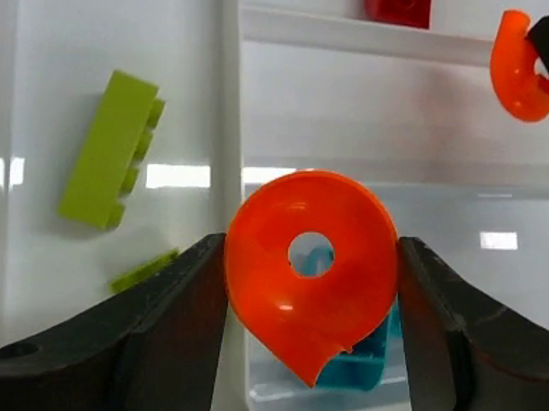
Question: If the photo were mistakenly rotated 180 degrees and then flipped top-to-bottom, which side of centre would the long green brick @ [120, 136] be on, left or right?
Answer: Right.

Question: What sign is the long green brick @ [120, 136]'s horizontal offset from centre if leftward counts as positive, positive or negative?
Answer: Positive.

